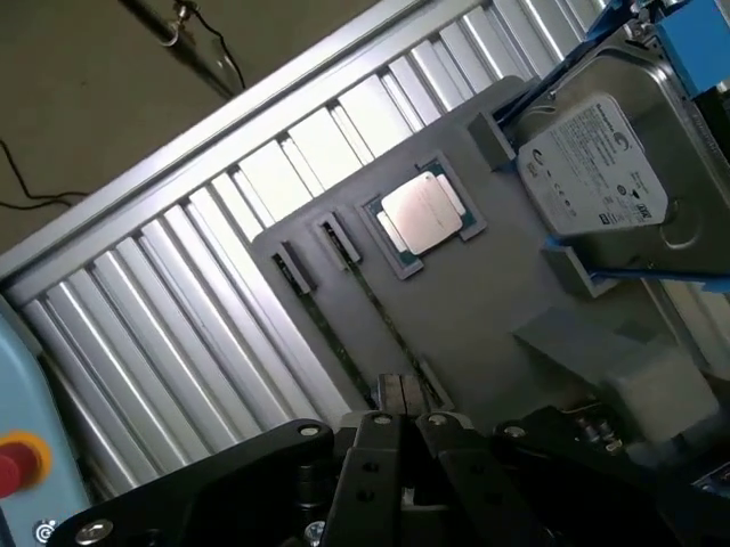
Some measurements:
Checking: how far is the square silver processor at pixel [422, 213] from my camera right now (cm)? 27.9
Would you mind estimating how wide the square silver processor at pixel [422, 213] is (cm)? 4.9
